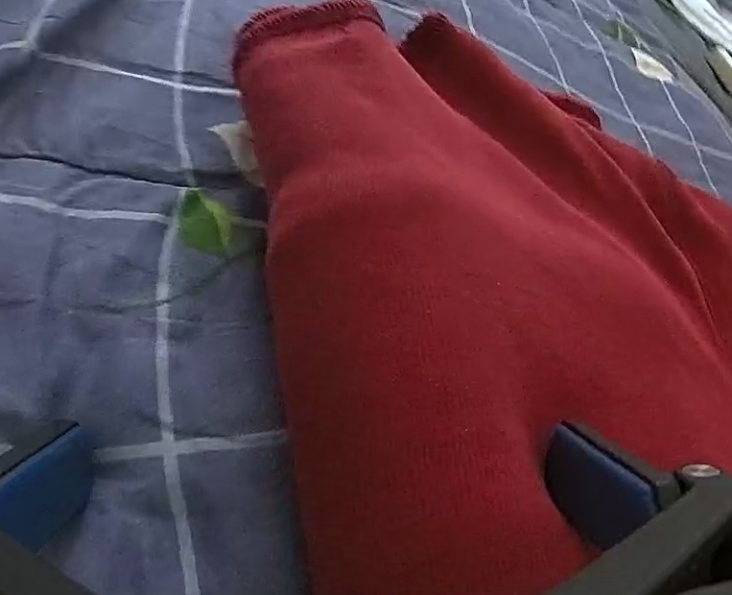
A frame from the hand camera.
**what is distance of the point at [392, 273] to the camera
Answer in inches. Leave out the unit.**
6.0

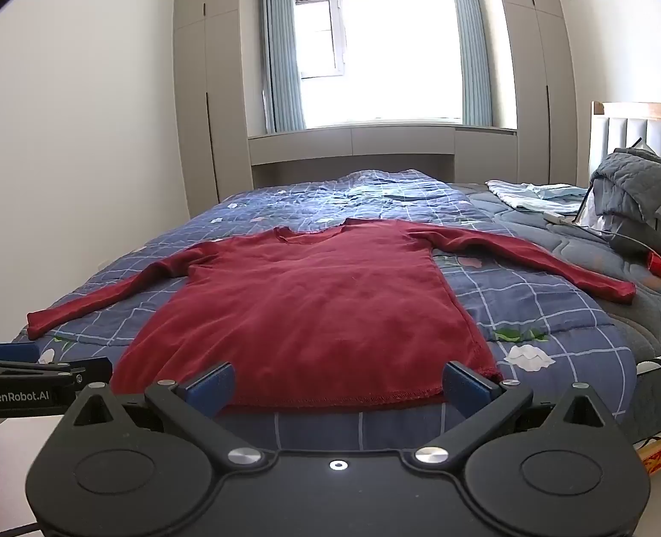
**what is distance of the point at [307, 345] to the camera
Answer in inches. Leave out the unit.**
11.4

